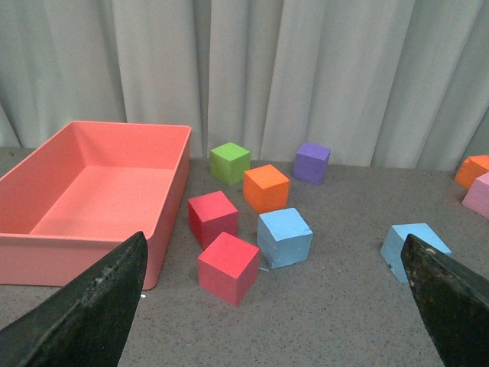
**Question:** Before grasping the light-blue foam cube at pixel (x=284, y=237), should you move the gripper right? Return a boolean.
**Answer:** True

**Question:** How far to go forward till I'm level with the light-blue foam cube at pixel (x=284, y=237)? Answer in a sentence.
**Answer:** The forward offset of the light-blue foam cube at pixel (x=284, y=237) from the gripper's fingertips along the approach axis is 0.255 m.

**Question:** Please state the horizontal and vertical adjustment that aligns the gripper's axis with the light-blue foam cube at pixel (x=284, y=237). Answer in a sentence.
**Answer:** It's 0.047 m to the right and 0.205 m down in the gripper's frame.

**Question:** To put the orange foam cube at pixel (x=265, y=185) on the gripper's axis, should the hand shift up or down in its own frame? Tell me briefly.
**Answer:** Move the gripper down.

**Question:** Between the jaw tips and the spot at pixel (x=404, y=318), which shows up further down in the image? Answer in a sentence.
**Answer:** The spot at pixel (x=404, y=318) is further down in the image.

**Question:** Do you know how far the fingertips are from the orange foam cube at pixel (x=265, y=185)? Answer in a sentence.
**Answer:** The distance separating the orange foam cube at pixel (x=265, y=185) from the fingertips is 0.431 m.

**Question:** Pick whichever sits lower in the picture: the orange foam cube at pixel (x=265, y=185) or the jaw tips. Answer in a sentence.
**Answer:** In the picture, the jaw tips appear lower than the orange foam cube at pixel (x=265, y=185).

